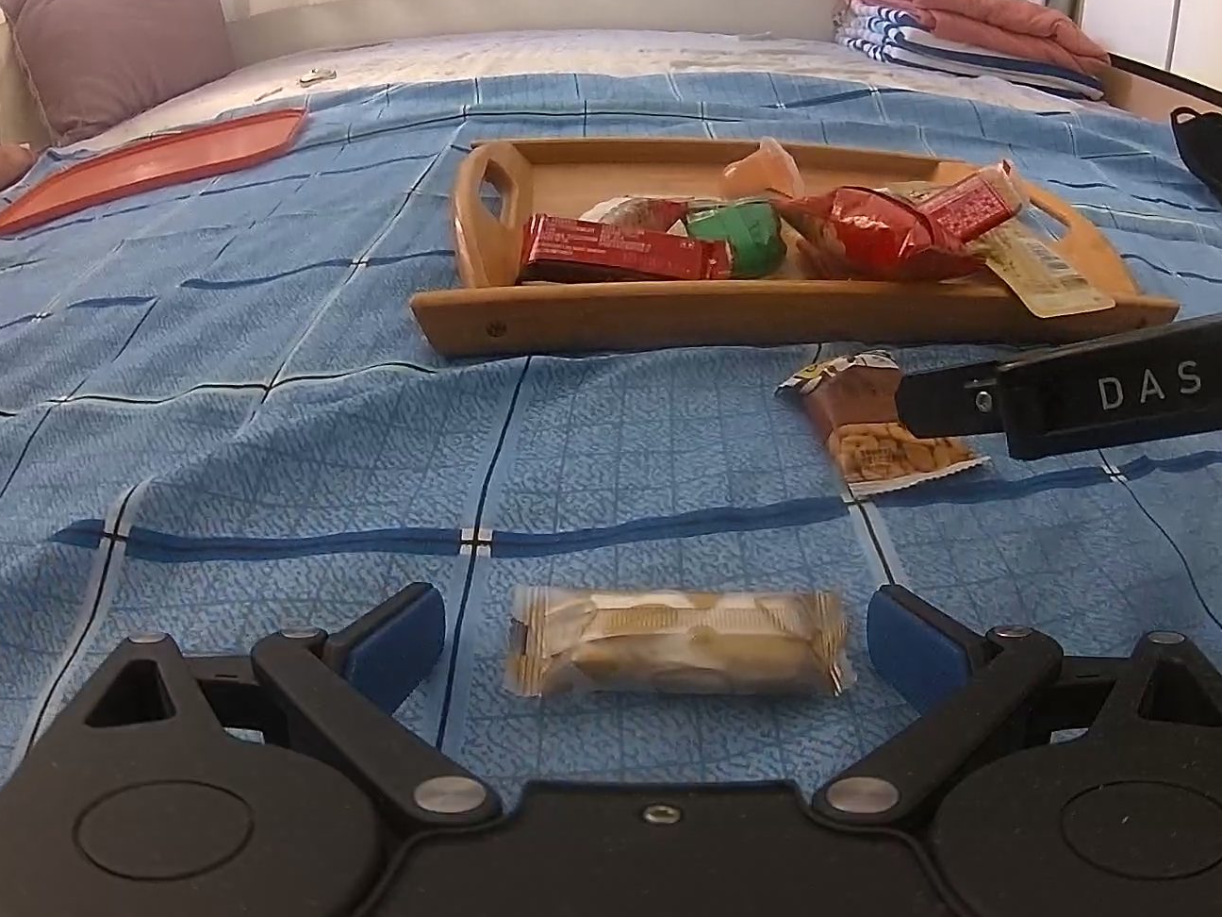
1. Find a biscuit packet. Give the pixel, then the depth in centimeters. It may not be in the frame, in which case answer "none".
(x=677, y=654), 13.9 centimetres
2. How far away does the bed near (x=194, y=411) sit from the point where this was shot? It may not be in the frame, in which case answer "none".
~22.2 centimetres
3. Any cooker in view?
no
